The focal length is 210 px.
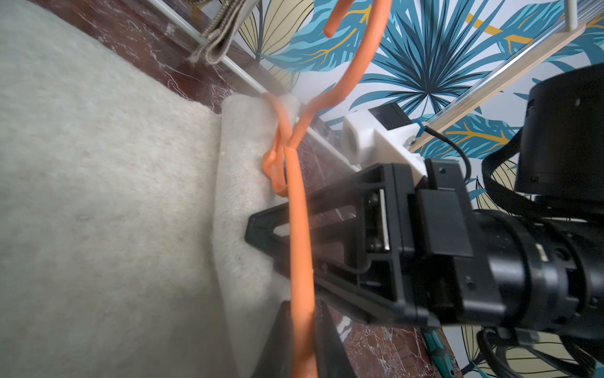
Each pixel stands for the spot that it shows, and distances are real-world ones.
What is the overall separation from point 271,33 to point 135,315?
0.548 m

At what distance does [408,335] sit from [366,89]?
1.852 ft

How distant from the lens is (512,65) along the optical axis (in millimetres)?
413

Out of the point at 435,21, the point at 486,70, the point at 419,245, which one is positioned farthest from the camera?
the point at 486,70

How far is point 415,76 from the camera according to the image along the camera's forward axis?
61.1 cm

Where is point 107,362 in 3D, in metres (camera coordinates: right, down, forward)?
(-0.094, 0.078, 0.102)

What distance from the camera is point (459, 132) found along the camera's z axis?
65.6 cm

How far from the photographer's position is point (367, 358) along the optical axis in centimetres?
25.2

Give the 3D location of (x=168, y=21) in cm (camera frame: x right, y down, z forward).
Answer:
(-20.7, -24.3, 32.7)

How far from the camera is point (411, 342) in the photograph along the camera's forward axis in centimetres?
33.9

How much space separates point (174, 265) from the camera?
5.63 inches

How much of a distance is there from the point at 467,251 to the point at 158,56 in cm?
35.9

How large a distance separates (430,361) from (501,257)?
36.1 cm

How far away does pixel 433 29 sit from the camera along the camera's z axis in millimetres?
535

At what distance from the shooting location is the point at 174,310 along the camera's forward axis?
0.131 m

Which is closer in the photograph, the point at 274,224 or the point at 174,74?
the point at 274,224

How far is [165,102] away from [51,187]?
122mm

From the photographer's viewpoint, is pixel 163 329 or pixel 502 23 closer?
pixel 163 329

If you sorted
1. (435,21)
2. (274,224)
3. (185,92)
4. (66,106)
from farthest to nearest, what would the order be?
(435,21)
(185,92)
(66,106)
(274,224)

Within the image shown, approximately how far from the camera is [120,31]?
0.244 m

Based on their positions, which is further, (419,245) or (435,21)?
(435,21)

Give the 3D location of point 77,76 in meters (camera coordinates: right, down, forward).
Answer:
(-0.171, -0.080, 0.161)
